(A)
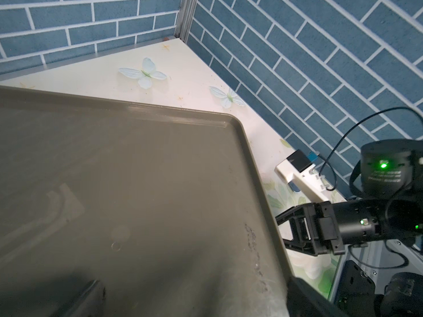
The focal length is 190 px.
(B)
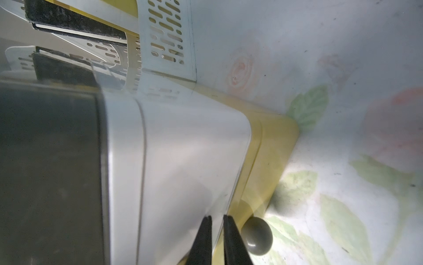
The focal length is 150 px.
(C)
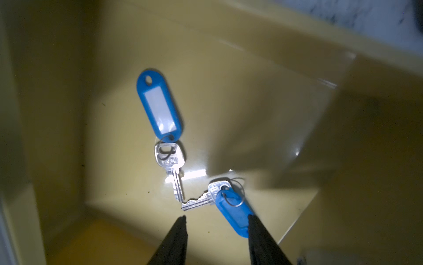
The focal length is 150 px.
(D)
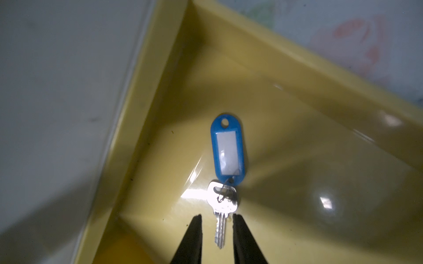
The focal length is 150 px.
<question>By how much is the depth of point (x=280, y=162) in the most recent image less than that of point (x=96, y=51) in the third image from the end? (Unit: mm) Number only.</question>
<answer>232</answer>
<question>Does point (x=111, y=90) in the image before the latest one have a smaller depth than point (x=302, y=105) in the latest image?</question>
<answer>no</answer>
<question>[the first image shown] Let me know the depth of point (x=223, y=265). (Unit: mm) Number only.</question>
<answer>121</answer>
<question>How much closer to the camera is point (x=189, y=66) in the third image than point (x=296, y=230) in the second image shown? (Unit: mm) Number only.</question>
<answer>43</answer>
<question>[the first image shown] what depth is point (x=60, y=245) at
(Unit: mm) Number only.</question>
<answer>92</answer>
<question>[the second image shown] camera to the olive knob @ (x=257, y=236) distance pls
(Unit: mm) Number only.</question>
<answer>131</answer>
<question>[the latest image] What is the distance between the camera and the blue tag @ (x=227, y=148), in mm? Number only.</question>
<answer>106</answer>
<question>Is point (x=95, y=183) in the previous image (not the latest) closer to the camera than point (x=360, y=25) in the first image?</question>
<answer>yes</answer>
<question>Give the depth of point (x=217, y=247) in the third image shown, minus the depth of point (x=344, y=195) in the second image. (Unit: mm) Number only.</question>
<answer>29</answer>
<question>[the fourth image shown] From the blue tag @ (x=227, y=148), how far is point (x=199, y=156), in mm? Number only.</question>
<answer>27</answer>
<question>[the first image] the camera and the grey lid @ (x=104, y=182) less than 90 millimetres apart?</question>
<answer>no</answer>
